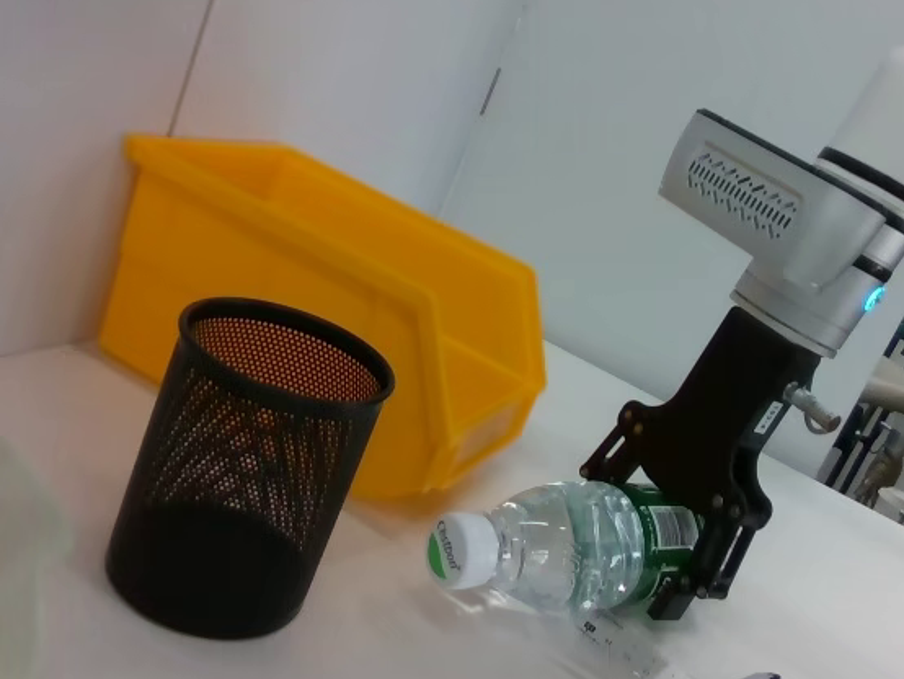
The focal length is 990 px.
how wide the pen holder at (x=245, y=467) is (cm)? 7.6 cm
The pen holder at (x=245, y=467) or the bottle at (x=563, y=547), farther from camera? The bottle
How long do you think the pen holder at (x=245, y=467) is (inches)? 5.0 in
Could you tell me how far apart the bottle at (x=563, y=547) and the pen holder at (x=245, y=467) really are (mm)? 158 mm
